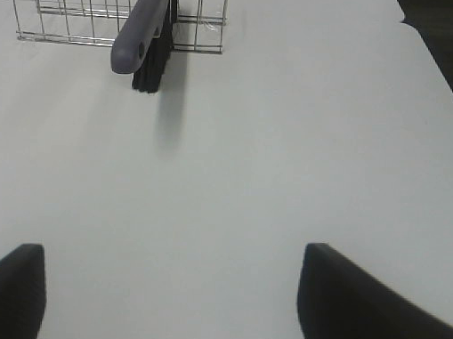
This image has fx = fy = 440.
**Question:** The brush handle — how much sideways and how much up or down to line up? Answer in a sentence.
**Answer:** Along its own axes, the gripper should go toward the brush handle by 2.2 centimeters left and 4.0 centimeters up.

